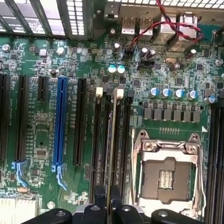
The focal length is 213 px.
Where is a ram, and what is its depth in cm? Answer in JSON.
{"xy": [112, 145], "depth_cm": 22.0}
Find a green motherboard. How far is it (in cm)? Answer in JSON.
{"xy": [52, 65], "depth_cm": 22.6}
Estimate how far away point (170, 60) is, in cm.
22.4
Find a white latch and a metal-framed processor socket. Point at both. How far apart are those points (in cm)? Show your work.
White latch: at (120, 93), depth ≈ 20.7 cm
Metal-framed processor socket: at (167, 173), depth ≈ 22.5 cm
Difference in the image plane ≈ 9.7 cm
Depth difference = 22.5 − 20.7 = 1.8 cm
Total distance = √(difference in the image plane² + depth difference²) = √(9.7² + 1.8²) = 9.9 cm
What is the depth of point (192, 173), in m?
0.23
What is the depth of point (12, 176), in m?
0.23
